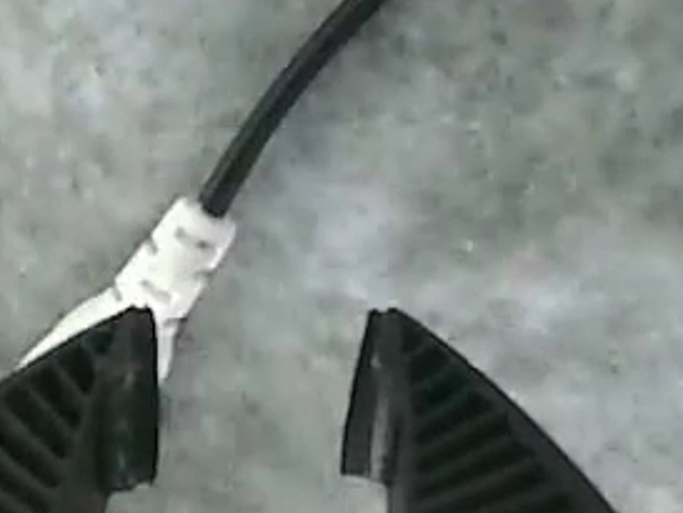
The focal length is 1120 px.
Which is closest to the camera between the spot at pixel 559,334 and the spot at pixel 136,439?
Answer: spot at pixel 136,439
Which is closest to the camera between the spot at pixel 178,456 and the spot at pixel 661,13?
Answer: spot at pixel 661,13
Which is closest to the camera between the spot at pixel 341,484 and the spot at pixel 426,336?
Answer: spot at pixel 426,336
What depth would a depth sensor at the camera report for the two-prong plug at pixel 156,281 in inches? Number only.
Answer: 5.5
How long would a straight line from the two-prong plug at pixel 156,281 to the spot at pixel 661,13 be in inches? Number only.
Answer: 2.6
how far away is the spot at pixel 596,251 from the camera in this shot
Report lengths in inches. Number only.
Answer: 5.3
